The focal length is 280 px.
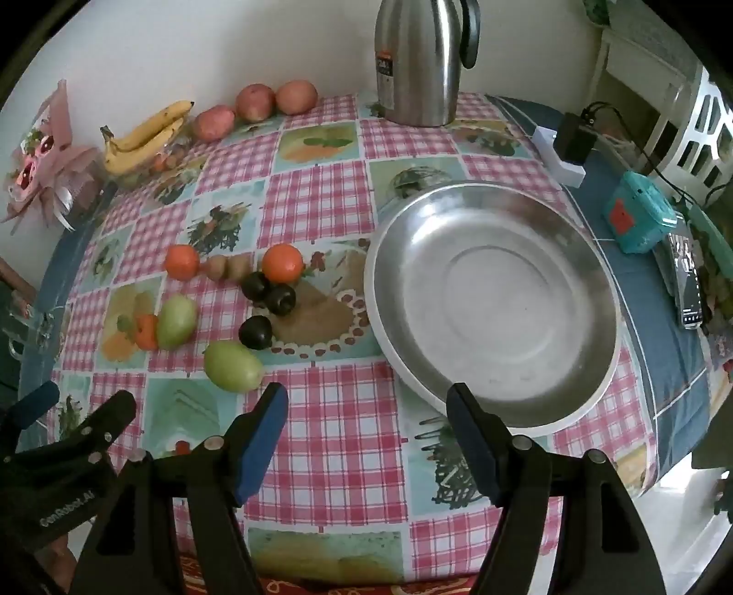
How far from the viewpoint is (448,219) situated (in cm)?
25.2

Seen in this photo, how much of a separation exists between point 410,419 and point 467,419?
111mm

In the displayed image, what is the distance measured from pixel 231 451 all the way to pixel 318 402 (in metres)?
0.134

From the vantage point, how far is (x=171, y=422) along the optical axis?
196 mm

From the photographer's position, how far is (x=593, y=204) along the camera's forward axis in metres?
0.267

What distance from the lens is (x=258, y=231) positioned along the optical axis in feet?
0.903

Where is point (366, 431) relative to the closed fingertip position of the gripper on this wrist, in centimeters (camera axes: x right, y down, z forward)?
(0.0, 4.7, 5.9)

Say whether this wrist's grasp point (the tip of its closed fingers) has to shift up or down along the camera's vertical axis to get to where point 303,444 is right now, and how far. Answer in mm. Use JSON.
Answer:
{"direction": "down", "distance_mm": 59}

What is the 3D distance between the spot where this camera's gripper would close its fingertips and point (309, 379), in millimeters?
93

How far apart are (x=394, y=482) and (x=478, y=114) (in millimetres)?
521

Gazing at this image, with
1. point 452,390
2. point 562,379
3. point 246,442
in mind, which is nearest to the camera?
point 246,442

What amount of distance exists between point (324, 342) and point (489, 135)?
37.5 cm

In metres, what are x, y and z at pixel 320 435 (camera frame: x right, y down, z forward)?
(-0.033, 0.088, 0.190)

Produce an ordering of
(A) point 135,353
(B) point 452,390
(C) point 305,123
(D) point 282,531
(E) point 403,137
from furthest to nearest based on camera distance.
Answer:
(C) point 305,123, (E) point 403,137, (A) point 135,353, (D) point 282,531, (B) point 452,390

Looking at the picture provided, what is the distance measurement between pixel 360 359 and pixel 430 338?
0.057 meters

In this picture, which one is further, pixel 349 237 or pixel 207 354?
pixel 349 237

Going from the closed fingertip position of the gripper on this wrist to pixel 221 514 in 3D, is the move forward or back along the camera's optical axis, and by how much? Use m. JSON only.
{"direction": "back", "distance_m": 0.083}

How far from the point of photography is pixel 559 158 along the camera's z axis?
267 mm

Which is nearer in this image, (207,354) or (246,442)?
(246,442)

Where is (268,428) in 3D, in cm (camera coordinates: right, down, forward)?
(-3.4, 4.0, 8.8)

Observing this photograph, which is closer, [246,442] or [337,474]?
[246,442]

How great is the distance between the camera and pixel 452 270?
0.781ft

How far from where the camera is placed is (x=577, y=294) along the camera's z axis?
0.213 m

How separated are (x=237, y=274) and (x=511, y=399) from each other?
0.839 ft

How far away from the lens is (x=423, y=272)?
23.8cm

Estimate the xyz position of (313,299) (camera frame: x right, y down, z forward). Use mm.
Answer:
(-44, -13, 237)

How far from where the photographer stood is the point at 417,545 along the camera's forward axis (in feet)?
0.474
